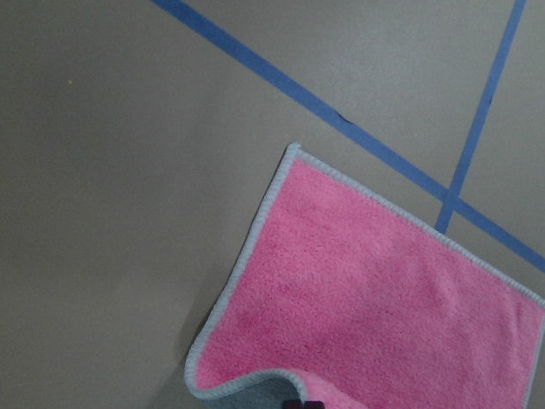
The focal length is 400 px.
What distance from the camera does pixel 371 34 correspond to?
0.26m

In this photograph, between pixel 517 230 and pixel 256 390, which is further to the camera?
pixel 517 230

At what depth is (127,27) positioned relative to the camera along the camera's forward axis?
0.21m

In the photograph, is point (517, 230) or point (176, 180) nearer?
point (176, 180)

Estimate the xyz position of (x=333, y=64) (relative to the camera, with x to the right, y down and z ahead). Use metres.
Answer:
(0.038, -0.087, 0.250)

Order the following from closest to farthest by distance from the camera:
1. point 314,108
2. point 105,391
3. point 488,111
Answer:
1. point 105,391
2. point 314,108
3. point 488,111

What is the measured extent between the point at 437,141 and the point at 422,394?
16.7cm

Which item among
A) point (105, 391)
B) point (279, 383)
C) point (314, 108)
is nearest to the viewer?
point (279, 383)

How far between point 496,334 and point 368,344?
0.354 feet

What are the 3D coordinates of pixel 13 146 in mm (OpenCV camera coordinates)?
(-120, -27, 188)

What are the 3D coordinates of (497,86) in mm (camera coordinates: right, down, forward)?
(168, -88, 300)

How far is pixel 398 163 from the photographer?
0.866 ft

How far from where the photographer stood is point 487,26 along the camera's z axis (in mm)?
299

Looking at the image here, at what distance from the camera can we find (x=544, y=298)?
307 millimetres

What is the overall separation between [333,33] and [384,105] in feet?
0.18

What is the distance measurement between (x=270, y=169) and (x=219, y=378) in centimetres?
11.7

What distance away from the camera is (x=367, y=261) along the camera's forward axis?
0.25 m

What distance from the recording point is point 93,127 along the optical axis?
200 millimetres

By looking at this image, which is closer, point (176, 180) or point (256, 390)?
point (256, 390)

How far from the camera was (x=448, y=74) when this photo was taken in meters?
0.28

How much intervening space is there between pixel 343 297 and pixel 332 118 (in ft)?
0.36

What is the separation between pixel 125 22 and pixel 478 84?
241 mm

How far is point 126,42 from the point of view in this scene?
20.7 centimetres
